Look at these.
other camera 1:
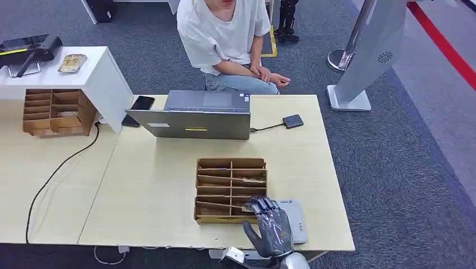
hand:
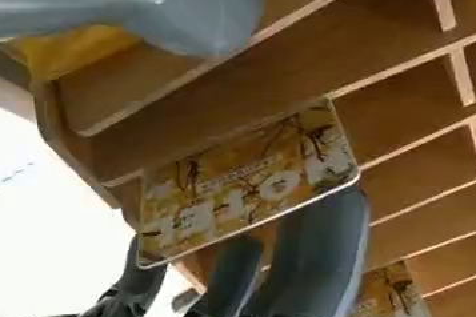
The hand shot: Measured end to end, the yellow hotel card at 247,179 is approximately 0.057 metres.
